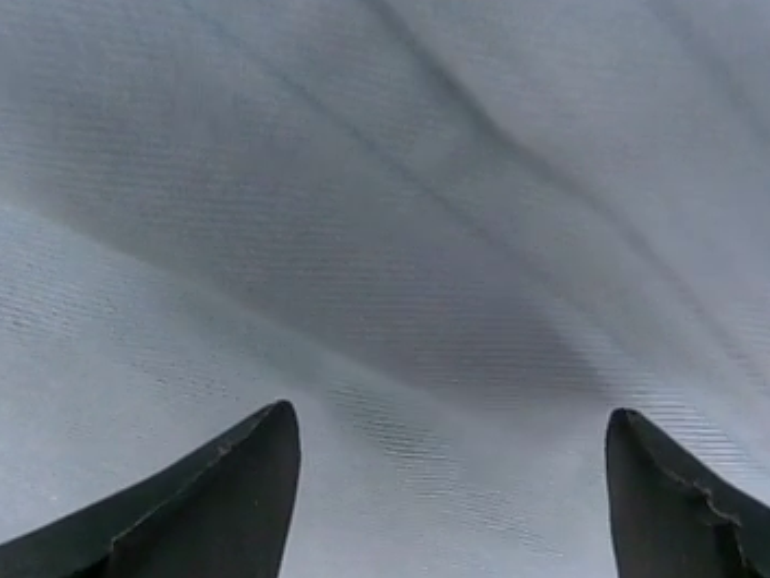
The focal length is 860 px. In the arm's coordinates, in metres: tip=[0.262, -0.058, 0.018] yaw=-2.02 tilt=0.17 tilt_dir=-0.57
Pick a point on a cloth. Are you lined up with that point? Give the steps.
Cloth: at (456, 121)
Going straight down, the gripper lands at: (449, 376)
Offset right in the picture ≈ 0.002 m
Offset up in the picture ≈ 0.052 m
Picture right, in the arm's axes = (cos(yaw), sin(yaw)) = (cos(-2.02), sin(-2.02)) = (-0.434, -0.901)
Picture up, in the arm's axes = (-sin(yaw), cos(yaw)) = (0.901, -0.434)
Move = offset right * picture right + offset up * picture up = 0.002 * (-0.434, -0.901) + 0.052 * (0.901, -0.434) = (0.046, -0.024) m
Target = tip + move = (0.262, -0.058) + (0.046, -0.024) = (0.308, -0.082) m
Length of the move = sqrt(0.046^2 + (-0.024)^2) = 0.052 m
Lined up (within 0.02 m)? 0.052 >= 0.02, so no
